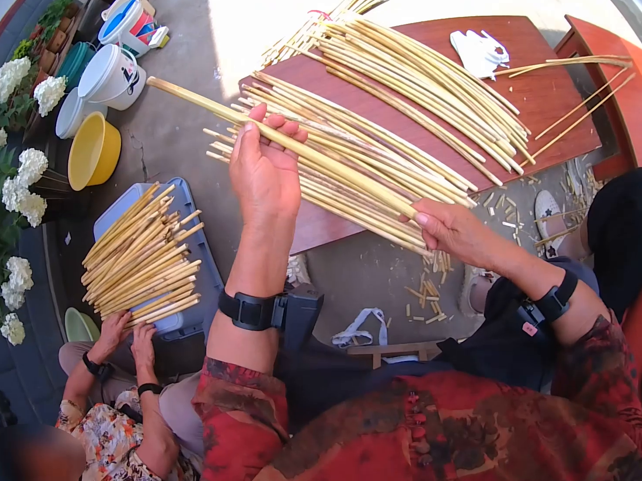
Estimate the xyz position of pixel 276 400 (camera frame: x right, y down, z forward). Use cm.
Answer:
(-5.2, 18.9, 27.1)

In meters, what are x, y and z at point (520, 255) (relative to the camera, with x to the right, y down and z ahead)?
(0.223, 0.018, 0.240)

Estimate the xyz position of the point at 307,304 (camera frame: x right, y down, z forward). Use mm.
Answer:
(-13, 62, 258)

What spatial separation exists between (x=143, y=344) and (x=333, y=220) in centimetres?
57.0

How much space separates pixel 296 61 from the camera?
532 millimetres

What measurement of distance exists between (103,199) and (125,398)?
0.905 m

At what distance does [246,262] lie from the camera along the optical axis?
254mm

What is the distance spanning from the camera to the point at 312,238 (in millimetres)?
542

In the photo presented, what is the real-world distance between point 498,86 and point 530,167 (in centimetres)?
20.1

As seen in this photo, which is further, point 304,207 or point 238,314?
point 304,207

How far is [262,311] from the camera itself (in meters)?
0.253

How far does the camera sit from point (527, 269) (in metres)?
0.233

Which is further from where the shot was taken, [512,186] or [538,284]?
[512,186]

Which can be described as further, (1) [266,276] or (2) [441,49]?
(2) [441,49]

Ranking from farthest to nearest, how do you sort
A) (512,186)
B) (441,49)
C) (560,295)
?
1. (512,186)
2. (441,49)
3. (560,295)

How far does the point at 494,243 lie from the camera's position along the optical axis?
0.250 m

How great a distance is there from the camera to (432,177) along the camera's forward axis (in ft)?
1.529

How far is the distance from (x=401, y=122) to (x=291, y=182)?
13.68 inches

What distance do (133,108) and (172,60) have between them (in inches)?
10.98

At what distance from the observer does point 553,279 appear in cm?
21.8

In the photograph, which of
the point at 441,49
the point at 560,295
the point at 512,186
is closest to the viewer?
the point at 560,295

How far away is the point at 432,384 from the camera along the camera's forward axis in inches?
11.02

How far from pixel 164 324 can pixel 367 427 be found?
2.047ft
